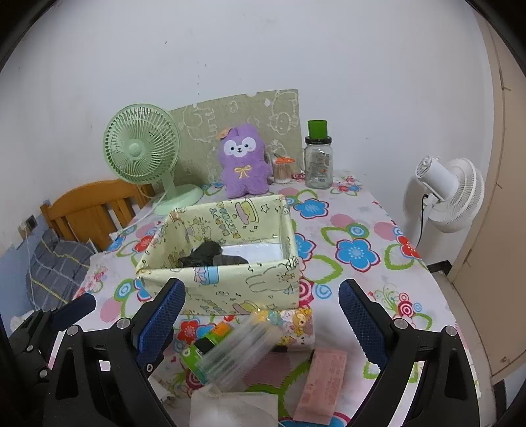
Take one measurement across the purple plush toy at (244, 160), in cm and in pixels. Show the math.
True size ≈ 12.1 cm
Endpoints: (221, 165), (263, 157)
Size in the image = √((263 - 221)² + (165 - 157)²) = 43 px
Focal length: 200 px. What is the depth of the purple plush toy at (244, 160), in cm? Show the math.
Distance from the camera = focal length · true size / size in the image = 200 · 12.1 / 43 = 56.3 cm
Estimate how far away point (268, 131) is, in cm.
58.6
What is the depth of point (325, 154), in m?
0.485
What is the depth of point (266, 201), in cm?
32.2
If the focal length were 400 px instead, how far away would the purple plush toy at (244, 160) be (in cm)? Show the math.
Distance from the camera = focal length · true size / size in the image = 400 · 12.1 / 43 = 112.6 cm
